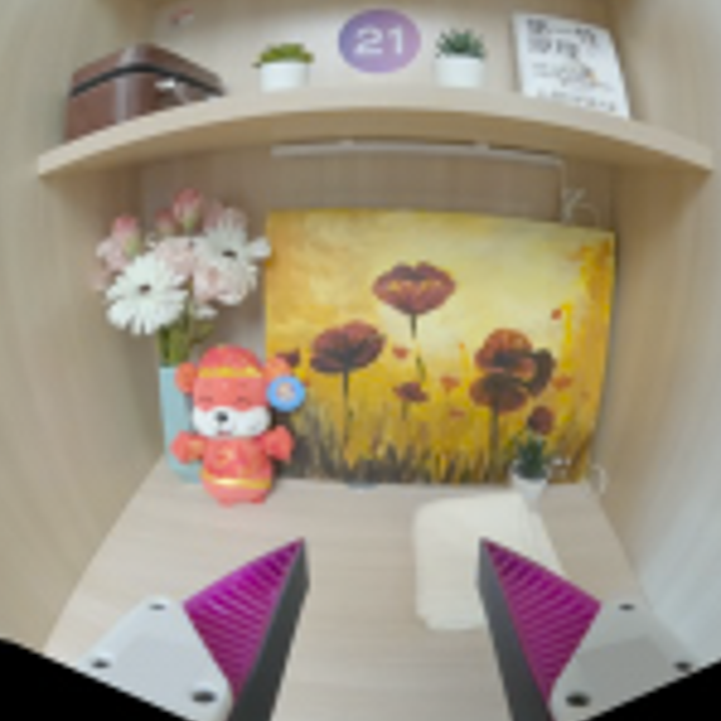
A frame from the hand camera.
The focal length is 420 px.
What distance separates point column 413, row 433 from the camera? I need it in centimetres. approx. 59.3 centimetres
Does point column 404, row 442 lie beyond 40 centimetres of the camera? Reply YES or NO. YES
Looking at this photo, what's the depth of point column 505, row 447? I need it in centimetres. approx. 58.4 centimetres
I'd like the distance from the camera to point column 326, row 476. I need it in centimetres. approx. 62.1 centimetres
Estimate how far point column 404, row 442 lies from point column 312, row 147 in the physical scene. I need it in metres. approx. 0.433 metres
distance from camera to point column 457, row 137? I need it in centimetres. approx. 44.4 centimetres
